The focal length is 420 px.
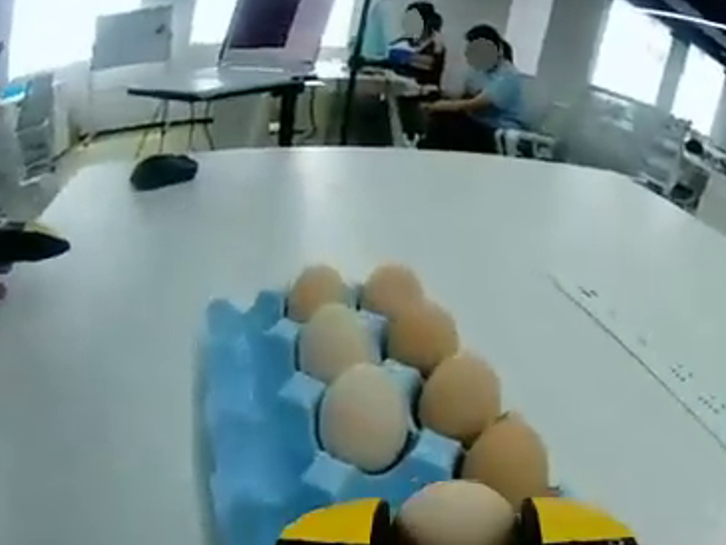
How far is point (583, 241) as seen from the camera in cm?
48.0

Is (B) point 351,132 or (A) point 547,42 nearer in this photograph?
(B) point 351,132

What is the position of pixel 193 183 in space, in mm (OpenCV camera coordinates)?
(-227, -117, 518)

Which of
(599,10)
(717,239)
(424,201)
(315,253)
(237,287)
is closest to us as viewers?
(237,287)

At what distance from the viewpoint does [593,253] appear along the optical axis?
45.2 centimetres

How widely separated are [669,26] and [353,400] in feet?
21.704

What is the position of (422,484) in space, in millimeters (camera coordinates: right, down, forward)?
(22, 87, 156)

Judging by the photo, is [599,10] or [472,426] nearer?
[472,426]

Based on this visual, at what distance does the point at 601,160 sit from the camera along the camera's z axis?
168.8cm

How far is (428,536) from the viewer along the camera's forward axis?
0.093 m

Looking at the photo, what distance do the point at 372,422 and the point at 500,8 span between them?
533.5 centimetres

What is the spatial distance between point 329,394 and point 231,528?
0.073 metres

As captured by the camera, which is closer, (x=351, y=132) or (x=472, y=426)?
(x=472, y=426)

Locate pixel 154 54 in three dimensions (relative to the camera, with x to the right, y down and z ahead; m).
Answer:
(-2.229, -2.183, 3.471)

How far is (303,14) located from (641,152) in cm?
167.1

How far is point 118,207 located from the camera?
44.9cm

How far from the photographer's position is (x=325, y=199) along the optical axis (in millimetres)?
499

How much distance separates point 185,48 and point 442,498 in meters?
4.755

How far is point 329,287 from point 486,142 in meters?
2.135

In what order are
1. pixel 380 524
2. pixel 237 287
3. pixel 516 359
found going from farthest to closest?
pixel 237 287
pixel 516 359
pixel 380 524

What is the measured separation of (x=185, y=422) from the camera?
21.5 cm

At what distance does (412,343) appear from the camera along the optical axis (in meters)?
0.217

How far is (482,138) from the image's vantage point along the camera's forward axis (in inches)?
84.98
